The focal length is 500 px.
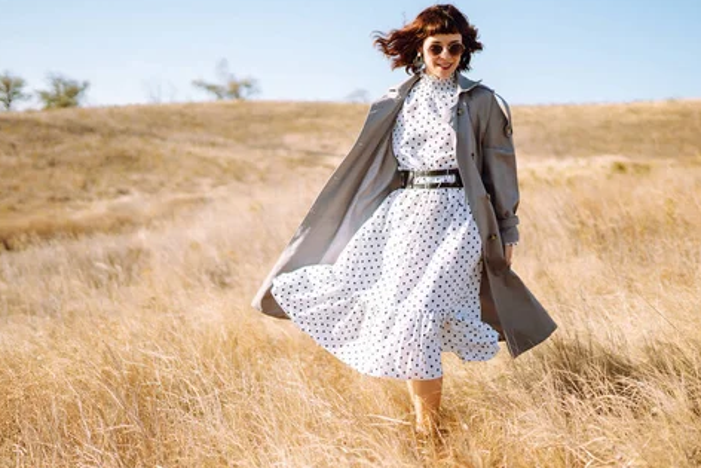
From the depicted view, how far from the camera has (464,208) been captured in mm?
2564

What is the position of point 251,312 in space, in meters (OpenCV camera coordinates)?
(-0.88, 0.70, 4.47)

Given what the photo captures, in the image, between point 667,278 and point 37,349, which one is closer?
point 37,349

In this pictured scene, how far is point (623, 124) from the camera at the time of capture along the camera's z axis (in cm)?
3590

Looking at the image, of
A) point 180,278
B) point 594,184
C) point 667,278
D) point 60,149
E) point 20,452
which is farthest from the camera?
point 60,149

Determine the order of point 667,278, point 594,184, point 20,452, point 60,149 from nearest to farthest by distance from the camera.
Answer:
point 20,452
point 667,278
point 594,184
point 60,149

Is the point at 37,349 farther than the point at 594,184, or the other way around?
the point at 594,184

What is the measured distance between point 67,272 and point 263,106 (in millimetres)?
42952

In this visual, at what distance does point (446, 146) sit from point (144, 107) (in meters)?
46.5

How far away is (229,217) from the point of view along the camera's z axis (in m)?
10.9

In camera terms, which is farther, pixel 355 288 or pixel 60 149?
pixel 60 149

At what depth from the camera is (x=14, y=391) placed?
3.12m

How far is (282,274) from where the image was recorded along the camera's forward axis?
9.45 feet

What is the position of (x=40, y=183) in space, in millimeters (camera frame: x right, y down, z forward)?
(-13108, -2136, 21326)

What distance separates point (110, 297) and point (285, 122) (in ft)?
123

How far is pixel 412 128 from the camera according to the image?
273 centimetres

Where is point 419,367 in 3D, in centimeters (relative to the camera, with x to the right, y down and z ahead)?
(31, 59, 222)

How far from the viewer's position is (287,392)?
2822 mm

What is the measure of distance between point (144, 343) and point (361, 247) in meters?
2.02

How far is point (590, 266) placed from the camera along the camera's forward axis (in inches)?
198

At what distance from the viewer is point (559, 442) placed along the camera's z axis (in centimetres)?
211

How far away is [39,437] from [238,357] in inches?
50.8

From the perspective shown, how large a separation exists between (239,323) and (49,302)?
3132mm
